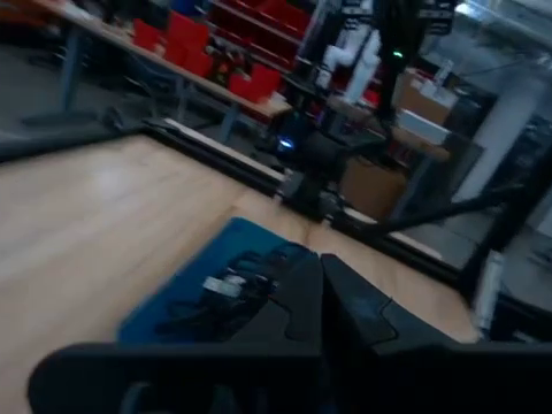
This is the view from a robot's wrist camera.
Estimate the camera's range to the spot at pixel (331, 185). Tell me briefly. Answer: It's 76.4 centimetres away.
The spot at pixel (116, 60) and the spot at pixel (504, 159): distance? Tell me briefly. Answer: 455.1 centimetres or so.
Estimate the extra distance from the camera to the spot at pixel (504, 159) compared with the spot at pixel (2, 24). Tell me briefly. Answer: 75.3 centimetres.
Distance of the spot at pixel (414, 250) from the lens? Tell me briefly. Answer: About 80.6 centimetres from the camera.
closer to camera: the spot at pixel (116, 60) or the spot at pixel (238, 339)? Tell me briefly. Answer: The spot at pixel (238, 339), I think.
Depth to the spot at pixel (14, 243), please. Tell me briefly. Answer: Around 36.8 centimetres.
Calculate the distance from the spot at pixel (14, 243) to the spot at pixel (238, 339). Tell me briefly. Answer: About 39.6 centimetres.
